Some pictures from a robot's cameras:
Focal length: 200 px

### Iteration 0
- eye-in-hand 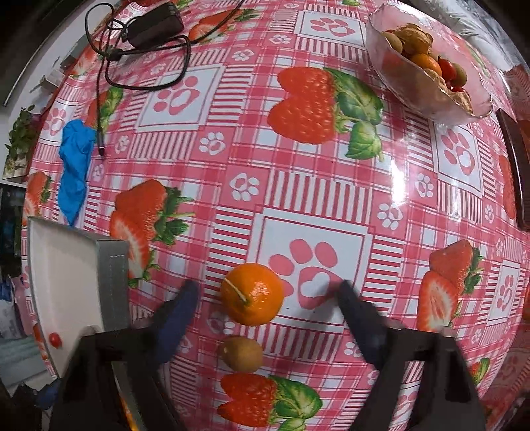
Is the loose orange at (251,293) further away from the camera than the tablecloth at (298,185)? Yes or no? No.
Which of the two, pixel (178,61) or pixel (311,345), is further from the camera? pixel (178,61)
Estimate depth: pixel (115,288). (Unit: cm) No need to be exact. 12

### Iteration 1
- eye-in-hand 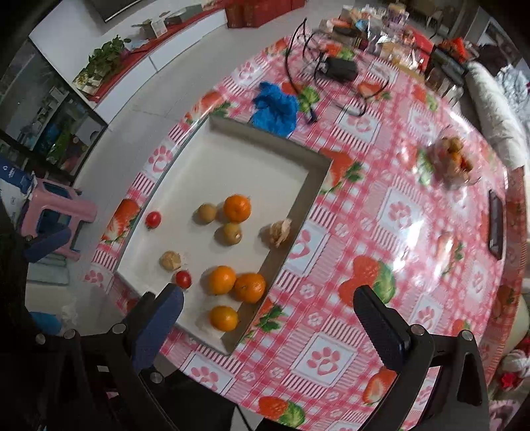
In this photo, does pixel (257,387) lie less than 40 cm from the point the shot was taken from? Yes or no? Yes.
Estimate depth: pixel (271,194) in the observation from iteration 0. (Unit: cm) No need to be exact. 13
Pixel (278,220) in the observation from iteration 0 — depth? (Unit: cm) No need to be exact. 12
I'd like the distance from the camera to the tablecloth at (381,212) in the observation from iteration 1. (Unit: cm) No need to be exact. 27
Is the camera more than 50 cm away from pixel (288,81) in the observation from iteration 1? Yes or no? No.
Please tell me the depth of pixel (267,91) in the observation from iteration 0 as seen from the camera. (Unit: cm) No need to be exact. 13
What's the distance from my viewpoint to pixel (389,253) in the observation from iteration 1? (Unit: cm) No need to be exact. 25
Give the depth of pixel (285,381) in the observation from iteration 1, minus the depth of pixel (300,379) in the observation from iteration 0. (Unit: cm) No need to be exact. 11
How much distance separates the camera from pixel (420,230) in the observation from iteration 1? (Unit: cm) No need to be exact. 26
